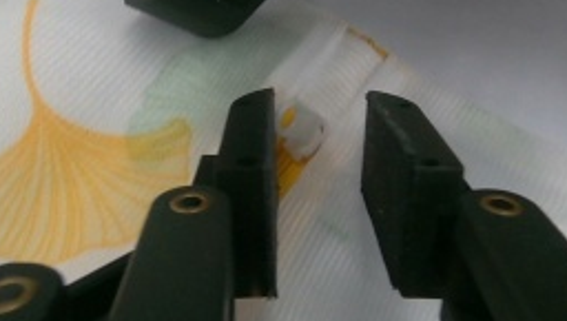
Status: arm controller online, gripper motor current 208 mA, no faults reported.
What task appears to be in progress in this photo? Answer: The gripper appears to be positioning itself to grasp a small whitish piece on the patterned material.
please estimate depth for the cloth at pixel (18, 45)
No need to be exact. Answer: 11 cm.
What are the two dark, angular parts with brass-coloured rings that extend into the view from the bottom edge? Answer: They are the fingers of a gripper.
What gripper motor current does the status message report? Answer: The reported gripper motor current is 208 mA.
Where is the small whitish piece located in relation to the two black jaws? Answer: Between the jaws.
